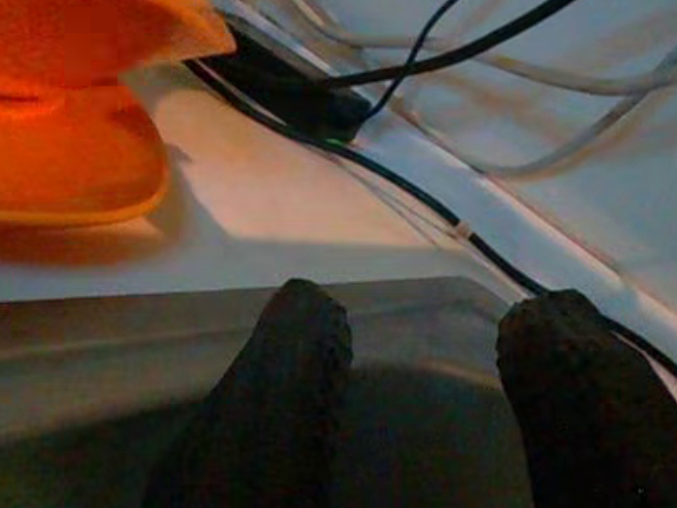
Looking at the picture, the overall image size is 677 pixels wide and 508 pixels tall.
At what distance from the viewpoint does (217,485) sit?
0.204 ft

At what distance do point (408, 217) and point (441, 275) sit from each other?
0.065 metres

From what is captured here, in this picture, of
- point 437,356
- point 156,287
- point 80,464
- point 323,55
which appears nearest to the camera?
point 80,464

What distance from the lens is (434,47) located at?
387 millimetres

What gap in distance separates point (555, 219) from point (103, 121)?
0.824 feet

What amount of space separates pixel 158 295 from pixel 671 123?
10.79 inches

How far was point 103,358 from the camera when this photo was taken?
15.1 cm

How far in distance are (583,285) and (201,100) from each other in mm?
236

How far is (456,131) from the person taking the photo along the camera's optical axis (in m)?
0.410

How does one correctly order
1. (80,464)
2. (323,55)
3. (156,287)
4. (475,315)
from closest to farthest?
1. (80,464)
2. (156,287)
3. (475,315)
4. (323,55)

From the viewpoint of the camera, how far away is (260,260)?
0.239 m

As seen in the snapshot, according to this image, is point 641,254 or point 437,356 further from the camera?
point 641,254

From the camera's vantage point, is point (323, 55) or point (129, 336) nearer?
point (129, 336)

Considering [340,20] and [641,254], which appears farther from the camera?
[340,20]

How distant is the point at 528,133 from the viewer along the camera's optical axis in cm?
38.0

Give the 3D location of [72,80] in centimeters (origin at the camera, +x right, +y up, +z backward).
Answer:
(-8.9, 5.8, -22.7)

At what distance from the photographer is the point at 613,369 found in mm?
74

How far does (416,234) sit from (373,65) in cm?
13.4

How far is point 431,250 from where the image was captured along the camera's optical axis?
343 mm

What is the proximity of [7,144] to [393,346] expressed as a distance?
0.141m

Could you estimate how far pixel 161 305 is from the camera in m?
0.181

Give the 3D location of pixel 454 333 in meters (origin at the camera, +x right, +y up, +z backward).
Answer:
(0.049, -0.034, -0.274)

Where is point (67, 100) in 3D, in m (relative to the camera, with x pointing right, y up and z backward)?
(-0.098, 0.055, -0.243)
